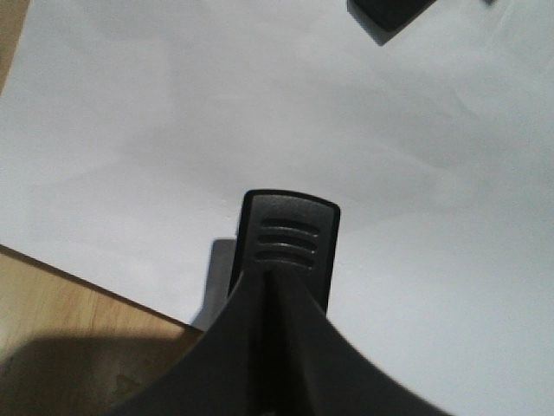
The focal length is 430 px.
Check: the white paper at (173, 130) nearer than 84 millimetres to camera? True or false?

false

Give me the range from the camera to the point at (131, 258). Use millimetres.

186 millimetres

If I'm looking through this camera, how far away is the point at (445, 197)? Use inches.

8.1 inches

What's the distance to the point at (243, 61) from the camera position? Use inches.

8.4 inches

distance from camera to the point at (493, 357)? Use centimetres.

19.0 centimetres

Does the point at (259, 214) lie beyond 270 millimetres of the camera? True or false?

false

